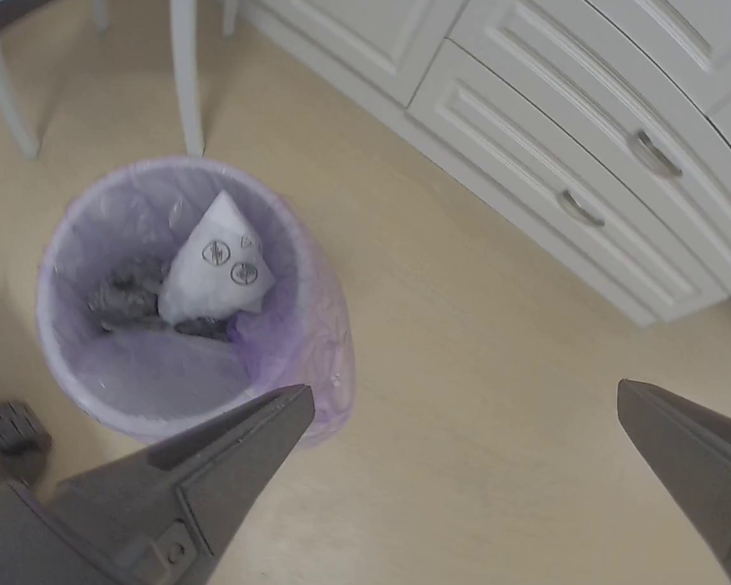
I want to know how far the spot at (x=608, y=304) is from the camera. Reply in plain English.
Roughly 68.2 centimetres.
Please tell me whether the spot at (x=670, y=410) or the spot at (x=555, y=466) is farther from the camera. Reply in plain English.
I think the spot at (x=555, y=466).
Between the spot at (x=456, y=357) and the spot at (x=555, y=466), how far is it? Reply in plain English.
About 28.4 centimetres apart.
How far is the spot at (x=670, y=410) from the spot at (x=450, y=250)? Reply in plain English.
Best guess: 58.2 centimetres.
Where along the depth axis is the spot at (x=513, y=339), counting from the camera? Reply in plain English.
Maybe 58.7 centimetres.
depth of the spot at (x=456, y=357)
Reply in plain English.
The camera is 55.1 centimetres from the spot at (x=456, y=357).
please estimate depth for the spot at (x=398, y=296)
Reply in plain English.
Its depth is about 56.5 centimetres.
